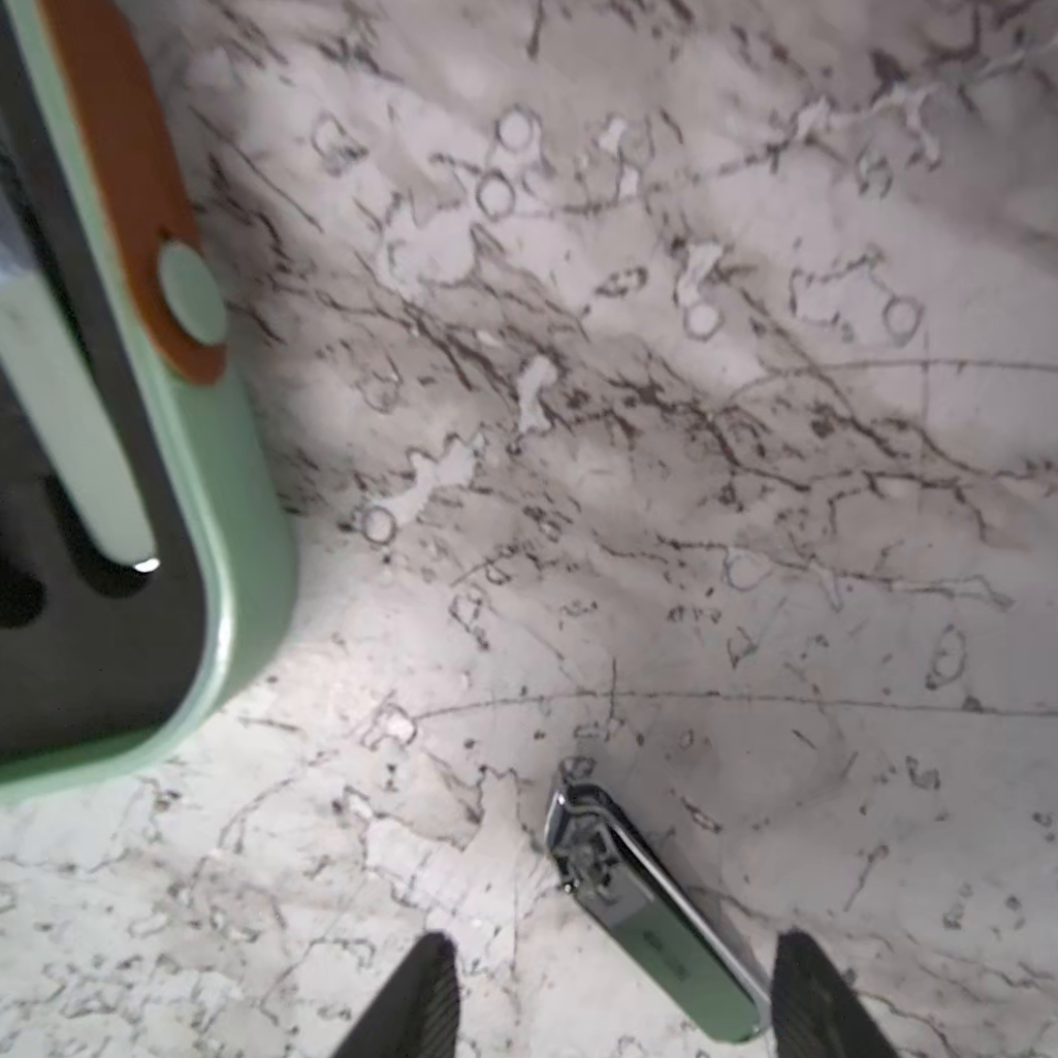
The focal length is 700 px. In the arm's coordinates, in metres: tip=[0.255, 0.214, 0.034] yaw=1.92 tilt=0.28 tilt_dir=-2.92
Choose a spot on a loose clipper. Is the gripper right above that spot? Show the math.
Loose clipper: pixel (649, 908)
Going straight down, the gripper lands at: (620, 906)
Gap right in the image: about 0.004 m
Gap up in the image: about 0.000 m
Image right, in the arm's axes = (cos(yaw), sin(yaw)) = (cos(1.92), sin(1.92)) = (-0.342, 0.940)
Image up, in the arm's axes = (-sin(yaw), cos(yaw)) = (-0.940, -0.342)
Move = gap right * image right + gap up * image up = 0.004 * (-0.342, 0.940) + 0.000 * (-0.940, -0.342) = (-0.001, 0.004) m
New position = tip + move = (0.255, 0.214) + (-0.001, 0.004) = (0.254, 0.218) m
Length of the move = sqrt((-0.001)^2 + 0.004^2) = 0.004 m
Lined up (within 0.02 m)? 0.004 < 0.02, so yes
